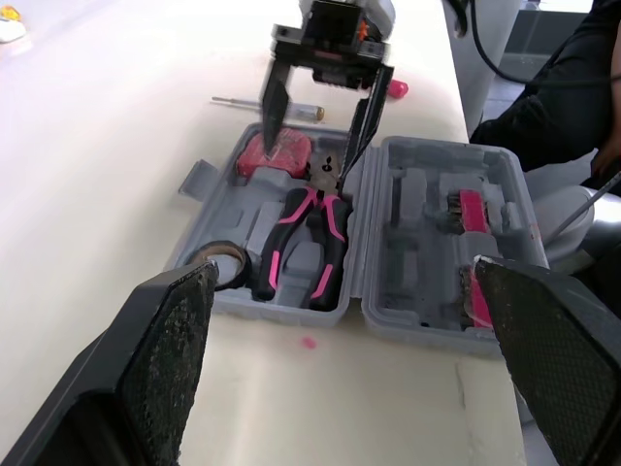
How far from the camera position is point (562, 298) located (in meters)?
0.070

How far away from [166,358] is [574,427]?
0.237 feet

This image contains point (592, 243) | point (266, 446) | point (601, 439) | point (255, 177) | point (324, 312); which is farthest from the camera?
point (592, 243)

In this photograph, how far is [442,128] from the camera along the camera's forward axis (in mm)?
384

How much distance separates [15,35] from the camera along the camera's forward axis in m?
0.549

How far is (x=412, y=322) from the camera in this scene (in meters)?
0.225

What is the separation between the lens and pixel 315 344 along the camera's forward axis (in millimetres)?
235

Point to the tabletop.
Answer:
(107, 127)

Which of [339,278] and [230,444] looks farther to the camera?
[339,278]

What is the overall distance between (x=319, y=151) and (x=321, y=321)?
165 millimetres

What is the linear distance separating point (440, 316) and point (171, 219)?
0.216m

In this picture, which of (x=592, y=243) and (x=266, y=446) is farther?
(x=592, y=243)

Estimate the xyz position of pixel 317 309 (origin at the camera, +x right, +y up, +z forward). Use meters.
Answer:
(0.002, -0.045, 0.238)

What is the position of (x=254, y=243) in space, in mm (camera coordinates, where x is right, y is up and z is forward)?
(-42, -5, 268)

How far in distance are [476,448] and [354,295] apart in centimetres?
10.2

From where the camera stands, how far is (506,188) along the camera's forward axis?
12.24 inches

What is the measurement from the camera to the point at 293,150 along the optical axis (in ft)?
1.070

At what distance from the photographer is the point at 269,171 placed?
1.020 feet
